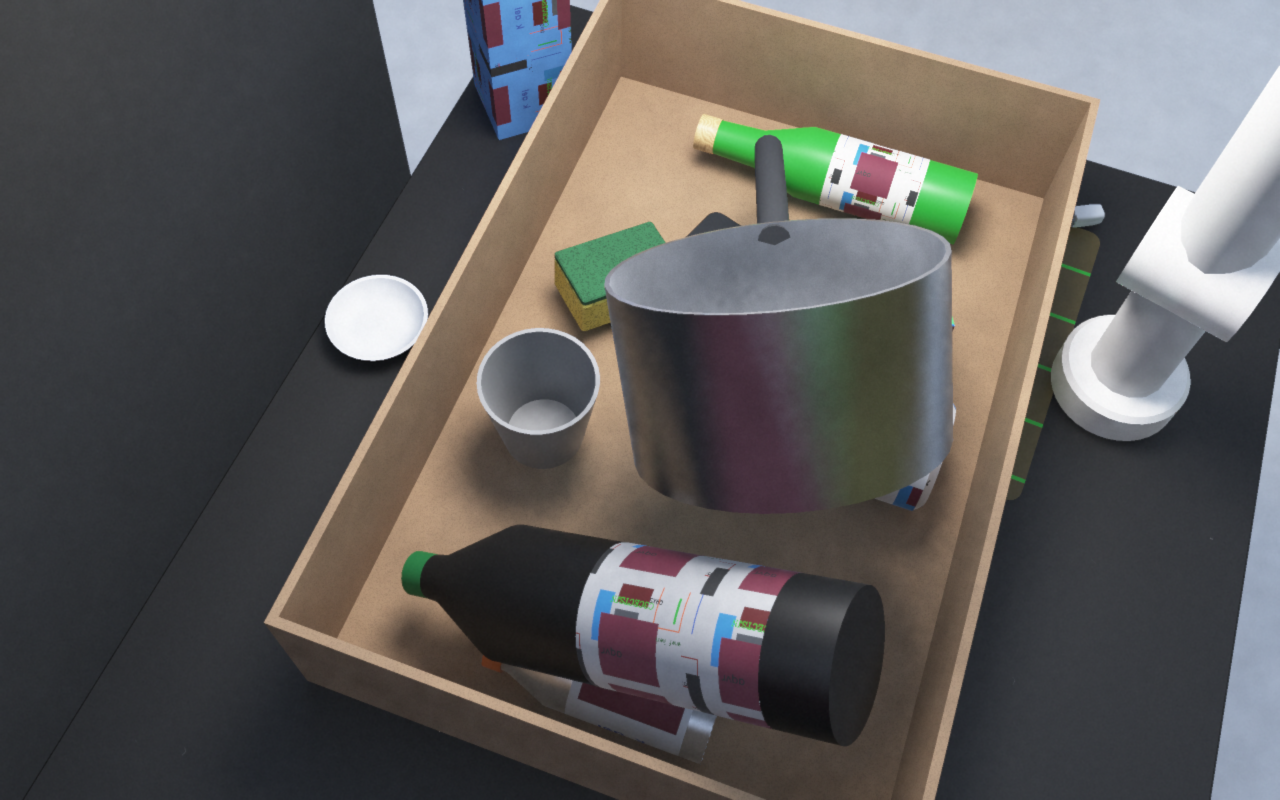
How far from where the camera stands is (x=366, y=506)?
0.81m

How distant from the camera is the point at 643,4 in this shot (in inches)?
40.10

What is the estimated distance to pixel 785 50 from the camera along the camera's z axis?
1.01 m

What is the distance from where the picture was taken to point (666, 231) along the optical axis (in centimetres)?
101.7

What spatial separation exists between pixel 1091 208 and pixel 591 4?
1.31m

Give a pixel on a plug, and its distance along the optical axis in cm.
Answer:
(1087, 215), 102.1 cm

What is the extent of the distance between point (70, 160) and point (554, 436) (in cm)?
42.2

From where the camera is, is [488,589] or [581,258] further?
[581,258]

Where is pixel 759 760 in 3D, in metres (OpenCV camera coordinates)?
(0.079, 0.239, 0.806)

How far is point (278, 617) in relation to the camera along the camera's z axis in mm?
725

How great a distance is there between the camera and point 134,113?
95.7 cm

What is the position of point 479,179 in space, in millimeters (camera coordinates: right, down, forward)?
(-138, -189, 1043)

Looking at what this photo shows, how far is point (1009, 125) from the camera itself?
98.9cm

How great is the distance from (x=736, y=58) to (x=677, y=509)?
0.40 m

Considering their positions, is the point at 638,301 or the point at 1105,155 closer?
the point at 638,301

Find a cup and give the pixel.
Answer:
(539, 394)

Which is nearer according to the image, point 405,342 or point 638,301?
point 638,301

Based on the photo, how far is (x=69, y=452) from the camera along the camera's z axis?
40.38 inches

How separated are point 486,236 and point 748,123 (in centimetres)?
31.6
